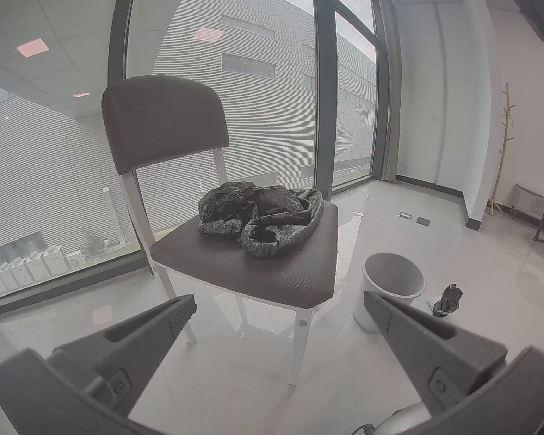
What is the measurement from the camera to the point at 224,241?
33.4 cm

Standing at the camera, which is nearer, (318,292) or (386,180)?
(318,292)

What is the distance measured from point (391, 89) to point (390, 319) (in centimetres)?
307.4

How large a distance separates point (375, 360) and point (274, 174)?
1.278 meters

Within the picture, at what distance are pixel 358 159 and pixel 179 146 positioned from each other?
7.674ft

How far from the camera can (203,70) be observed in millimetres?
796

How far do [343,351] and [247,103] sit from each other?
1.361 m

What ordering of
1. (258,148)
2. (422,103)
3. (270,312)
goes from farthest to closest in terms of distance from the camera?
(422,103) > (258,148) > (270,312)

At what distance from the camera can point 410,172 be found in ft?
7.843

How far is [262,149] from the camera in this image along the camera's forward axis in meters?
1.243

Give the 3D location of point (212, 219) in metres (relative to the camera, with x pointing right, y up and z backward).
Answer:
(-0.132, -0.006, -0.394)

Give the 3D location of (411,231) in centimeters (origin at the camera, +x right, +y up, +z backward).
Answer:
(107.6, -11.9, -119.7)

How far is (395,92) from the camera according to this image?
6.289 feet

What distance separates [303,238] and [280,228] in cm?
4.5

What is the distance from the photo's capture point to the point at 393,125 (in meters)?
2.160

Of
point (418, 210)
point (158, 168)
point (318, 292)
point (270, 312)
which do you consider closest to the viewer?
point (318, 292)

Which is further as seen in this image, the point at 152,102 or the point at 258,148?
the point at 258,148

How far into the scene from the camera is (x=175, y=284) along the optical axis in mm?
803

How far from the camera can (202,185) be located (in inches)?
41.63

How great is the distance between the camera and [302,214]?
0.367 meters

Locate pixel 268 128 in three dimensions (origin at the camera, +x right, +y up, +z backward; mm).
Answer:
(-27, 637, -1213)

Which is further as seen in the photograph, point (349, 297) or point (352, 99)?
point (352, 99)

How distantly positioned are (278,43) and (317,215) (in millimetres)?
1391
